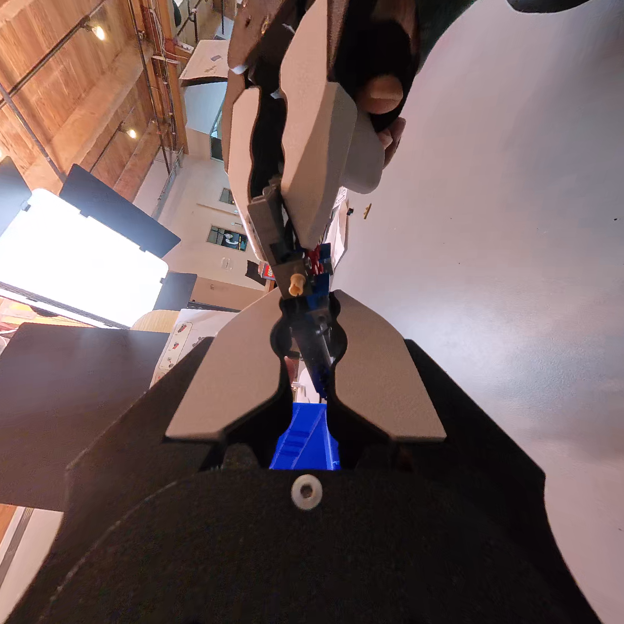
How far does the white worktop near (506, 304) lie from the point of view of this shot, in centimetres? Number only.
16.4
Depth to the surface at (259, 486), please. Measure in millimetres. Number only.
50
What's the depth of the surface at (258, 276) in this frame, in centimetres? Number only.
305.8
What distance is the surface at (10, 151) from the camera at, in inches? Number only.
101.4
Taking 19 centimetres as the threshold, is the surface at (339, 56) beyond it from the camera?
No
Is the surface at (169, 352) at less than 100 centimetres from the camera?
Yes
